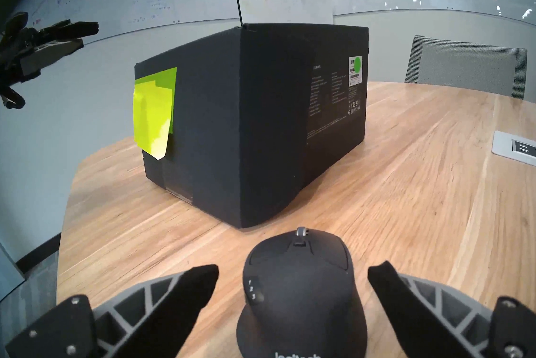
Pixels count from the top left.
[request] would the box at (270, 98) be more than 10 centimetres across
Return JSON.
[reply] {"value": true}
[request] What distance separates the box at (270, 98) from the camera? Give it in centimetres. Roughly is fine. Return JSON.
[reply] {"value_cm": 17}
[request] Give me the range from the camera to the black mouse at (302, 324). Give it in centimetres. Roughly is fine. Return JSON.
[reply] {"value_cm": 10}
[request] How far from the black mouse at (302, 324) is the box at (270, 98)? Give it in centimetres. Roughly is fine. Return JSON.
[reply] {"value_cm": 15}
